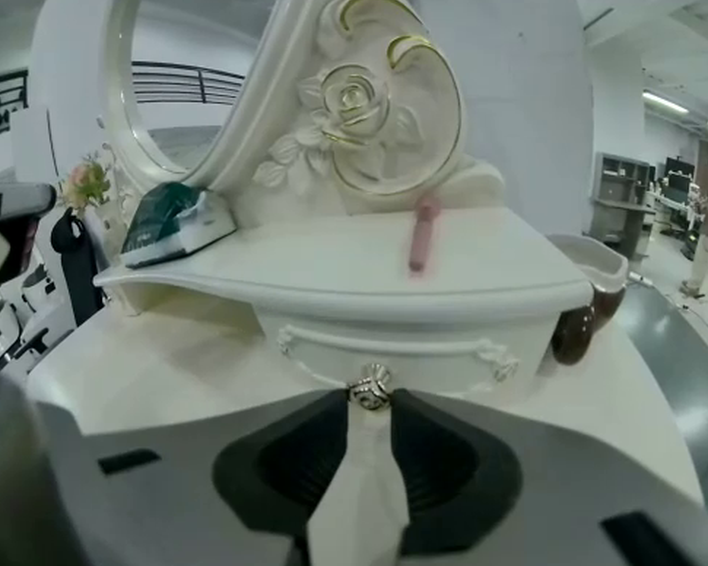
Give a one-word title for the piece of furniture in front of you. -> Vanity
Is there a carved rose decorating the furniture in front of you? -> Yes, a rose is carved beside the mirror.
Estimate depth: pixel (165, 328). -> It's about 271 millimeters away.
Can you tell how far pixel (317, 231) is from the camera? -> That's 186 millimeters.
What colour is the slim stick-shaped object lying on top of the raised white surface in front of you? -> Pink
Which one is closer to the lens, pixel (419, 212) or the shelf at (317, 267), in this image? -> The shelf at (317, 267).
